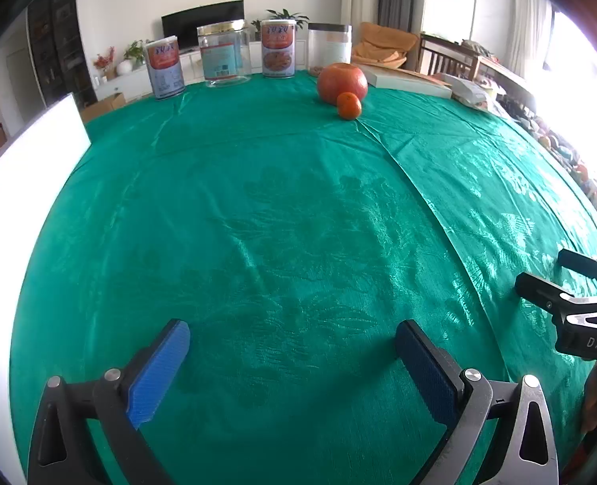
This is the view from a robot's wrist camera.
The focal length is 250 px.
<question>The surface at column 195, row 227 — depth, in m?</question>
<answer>0.151 meters</answer>
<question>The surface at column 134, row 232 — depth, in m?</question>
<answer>0.148 meters</answer>
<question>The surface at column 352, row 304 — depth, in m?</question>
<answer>0.120 meters</answer>
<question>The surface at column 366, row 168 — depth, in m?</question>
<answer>0.195 meters</answer>
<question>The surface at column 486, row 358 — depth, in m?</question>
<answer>0.097 meters</answer>
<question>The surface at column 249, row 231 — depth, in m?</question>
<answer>0.149 meters</answer>
